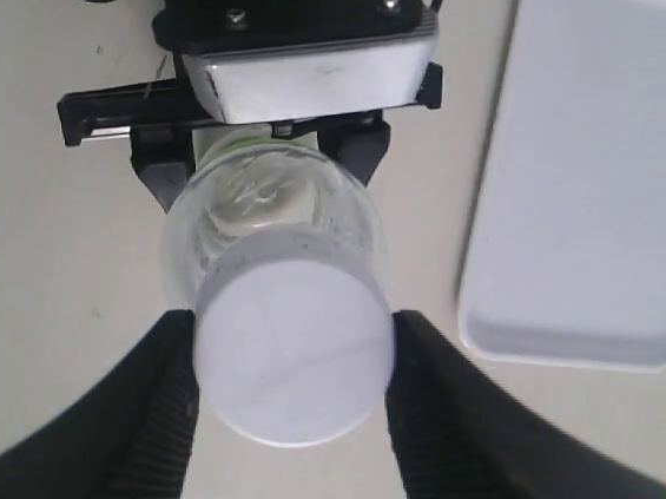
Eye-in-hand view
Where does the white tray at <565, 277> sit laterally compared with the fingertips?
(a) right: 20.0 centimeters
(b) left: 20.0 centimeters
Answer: a
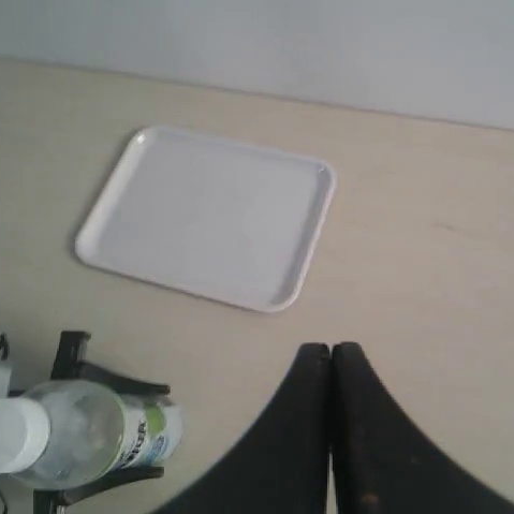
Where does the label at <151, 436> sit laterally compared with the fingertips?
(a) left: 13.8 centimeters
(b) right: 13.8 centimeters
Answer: a
